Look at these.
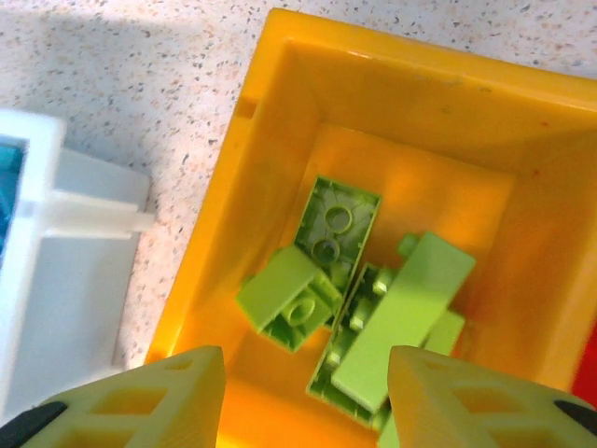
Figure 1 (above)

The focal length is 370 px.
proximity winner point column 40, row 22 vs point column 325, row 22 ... Point column 325, row 22
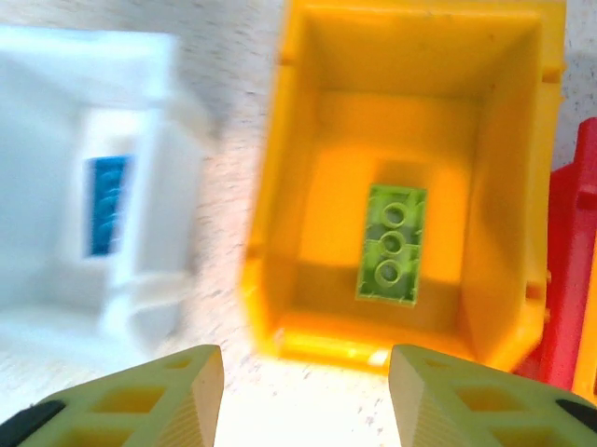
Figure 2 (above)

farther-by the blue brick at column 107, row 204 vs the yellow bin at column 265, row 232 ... 0.07 meters
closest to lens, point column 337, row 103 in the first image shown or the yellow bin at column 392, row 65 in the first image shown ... The yellow bin at column 392, row 65 in the first image shown
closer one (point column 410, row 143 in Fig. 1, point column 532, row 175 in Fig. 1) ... Point column 532, row 175 in Fig. 1
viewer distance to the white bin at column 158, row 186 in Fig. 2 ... 0.18 meters
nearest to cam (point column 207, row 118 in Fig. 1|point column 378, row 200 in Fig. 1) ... Point column 378, row 200 in Fig. 1
